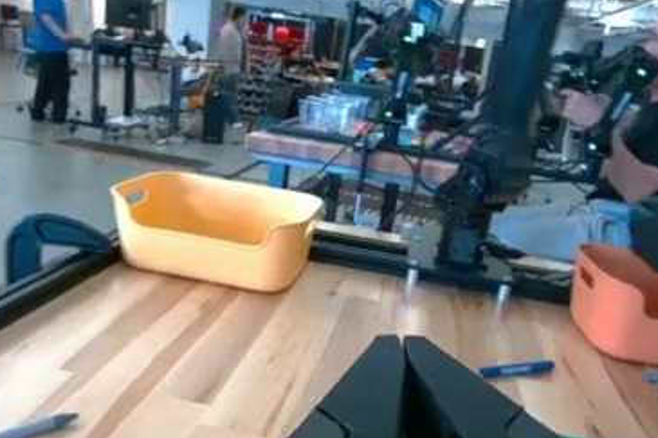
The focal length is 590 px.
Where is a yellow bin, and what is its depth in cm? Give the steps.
Position in the image: (215, 247)
Opposite edges: (115, 212), (308, 247)
Span in the image = sqrt((308 - 115)^2 + (247 - 212)^2) = 196 px
Actual span ≈ 19.6 cm
Depth = focal length * actual span / span in the image = 590 * 19.6 / 196 = 59.0 cm
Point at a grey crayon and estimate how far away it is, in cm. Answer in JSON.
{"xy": [26, 431], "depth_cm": 33.6}
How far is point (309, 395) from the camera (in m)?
0.42
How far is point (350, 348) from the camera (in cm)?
50.1
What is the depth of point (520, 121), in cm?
61.9
